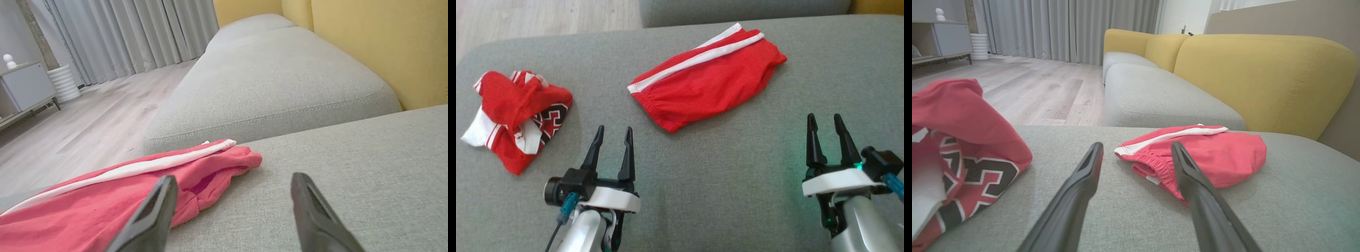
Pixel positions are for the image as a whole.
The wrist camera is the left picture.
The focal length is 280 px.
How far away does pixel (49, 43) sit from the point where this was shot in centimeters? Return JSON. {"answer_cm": 348.2}
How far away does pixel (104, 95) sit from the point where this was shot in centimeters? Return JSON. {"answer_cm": 301.2}
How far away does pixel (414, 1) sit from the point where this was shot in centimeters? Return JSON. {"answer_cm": 50.3}
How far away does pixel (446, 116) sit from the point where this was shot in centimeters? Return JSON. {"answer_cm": 33.4}
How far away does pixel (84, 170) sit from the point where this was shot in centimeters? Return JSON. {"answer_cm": 139.6}
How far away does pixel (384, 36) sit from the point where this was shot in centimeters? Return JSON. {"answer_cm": 63.1}
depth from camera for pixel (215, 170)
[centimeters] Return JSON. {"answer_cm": 27.2}
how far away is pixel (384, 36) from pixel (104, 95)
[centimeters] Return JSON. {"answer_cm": 286.1}
